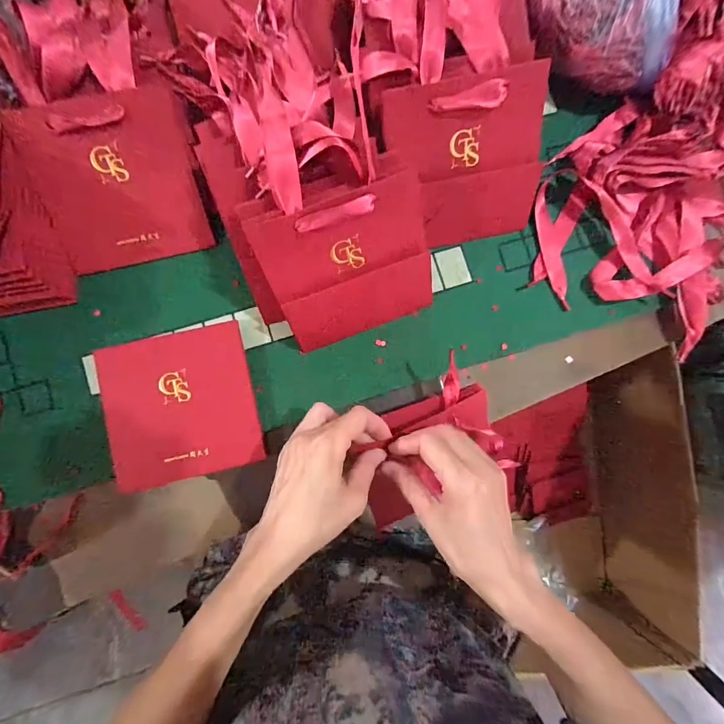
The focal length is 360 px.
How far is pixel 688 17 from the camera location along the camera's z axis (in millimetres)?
333

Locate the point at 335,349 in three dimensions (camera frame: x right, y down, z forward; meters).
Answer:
(-0.027, -0.013, 0.371)

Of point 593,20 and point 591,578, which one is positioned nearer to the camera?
point 593,20

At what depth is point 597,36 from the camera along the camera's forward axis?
33.9cm

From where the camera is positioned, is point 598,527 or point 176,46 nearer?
point 176,46

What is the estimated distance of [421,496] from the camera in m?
0.291

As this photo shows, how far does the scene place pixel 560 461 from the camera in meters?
0.827

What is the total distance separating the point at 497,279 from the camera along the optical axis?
14.85 inches

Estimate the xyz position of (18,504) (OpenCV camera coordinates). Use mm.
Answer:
(-328, 136, 345)

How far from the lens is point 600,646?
0.955 ft

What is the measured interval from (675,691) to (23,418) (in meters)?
1.360

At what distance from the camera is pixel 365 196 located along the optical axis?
277mm

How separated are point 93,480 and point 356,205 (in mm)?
370

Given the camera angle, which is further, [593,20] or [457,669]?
[593,20]

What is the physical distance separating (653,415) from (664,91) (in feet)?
1.921

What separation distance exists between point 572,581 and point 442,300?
0.794m

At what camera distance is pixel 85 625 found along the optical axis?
0.841m

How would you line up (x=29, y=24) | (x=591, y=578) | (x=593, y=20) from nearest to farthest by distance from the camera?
(x=29, y=24) → (x=593, y=20) → (x=591, y=578)

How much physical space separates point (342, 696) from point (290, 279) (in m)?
0.309

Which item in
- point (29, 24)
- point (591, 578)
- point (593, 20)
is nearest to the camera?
point (29, 24)

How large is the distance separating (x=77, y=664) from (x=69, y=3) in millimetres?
1189

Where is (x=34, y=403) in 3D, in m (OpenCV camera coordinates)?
(-0.320, 0.040, 0.352)

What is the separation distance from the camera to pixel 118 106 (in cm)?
32.0
